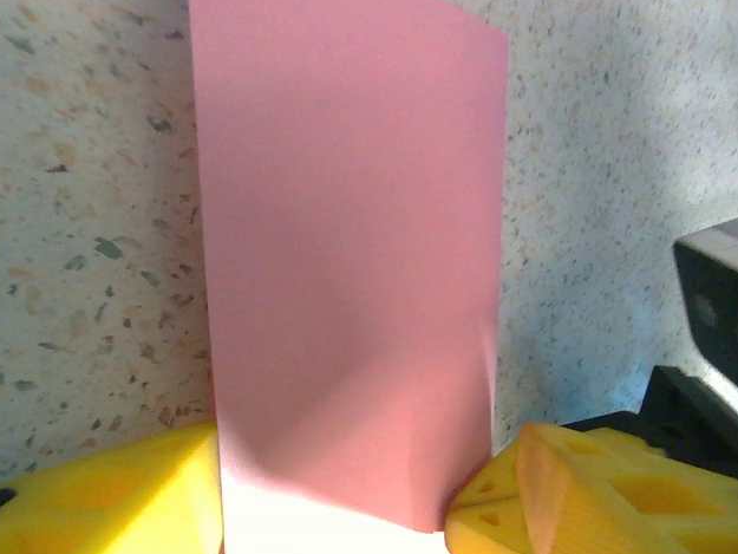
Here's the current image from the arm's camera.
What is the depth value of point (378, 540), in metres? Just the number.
0.124

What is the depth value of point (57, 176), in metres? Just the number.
0.081

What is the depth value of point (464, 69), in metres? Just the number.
0.125

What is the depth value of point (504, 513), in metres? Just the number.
0.131

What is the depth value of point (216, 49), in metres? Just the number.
0.082

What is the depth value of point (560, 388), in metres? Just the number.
0.182

